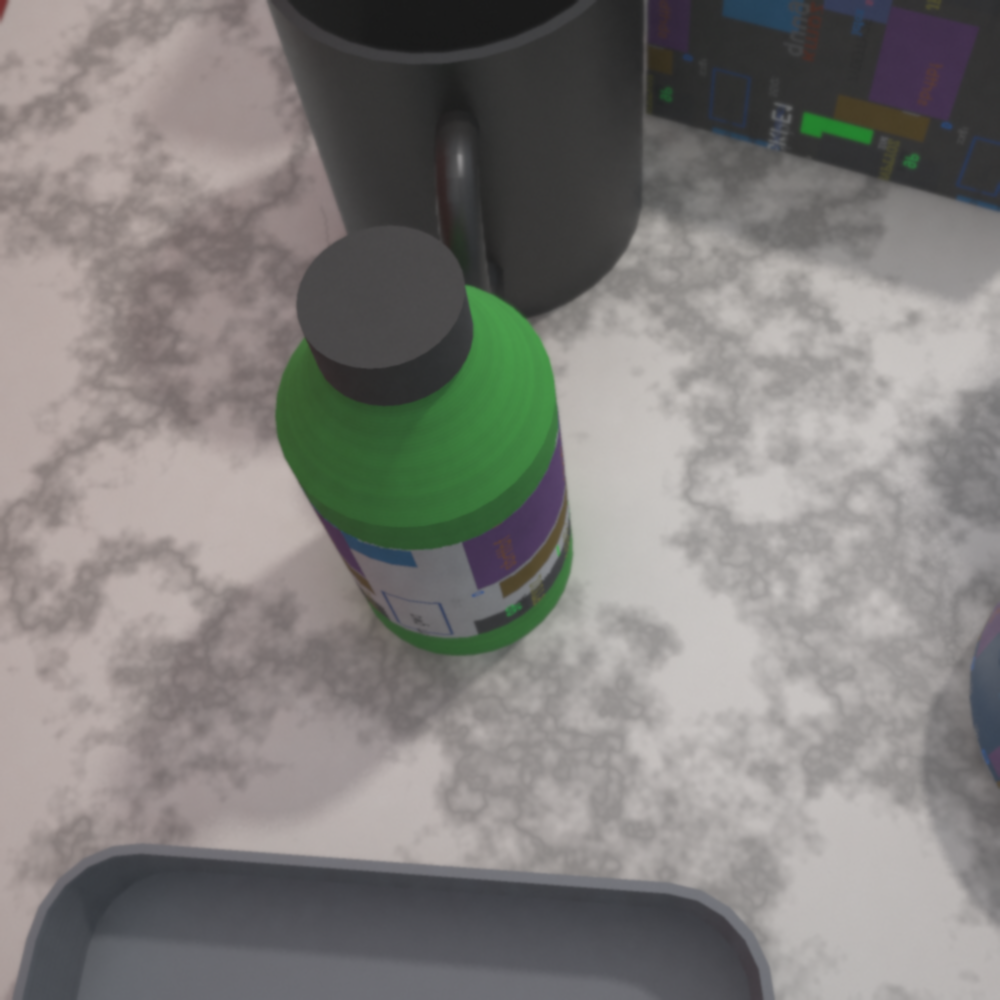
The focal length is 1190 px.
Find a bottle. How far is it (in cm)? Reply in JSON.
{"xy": [428, 442], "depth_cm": 21.9}
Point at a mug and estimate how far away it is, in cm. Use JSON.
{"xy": [496, 100], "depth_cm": 26.4}
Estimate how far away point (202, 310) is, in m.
0.355
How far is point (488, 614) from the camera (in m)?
0.277
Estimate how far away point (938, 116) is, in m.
0.320
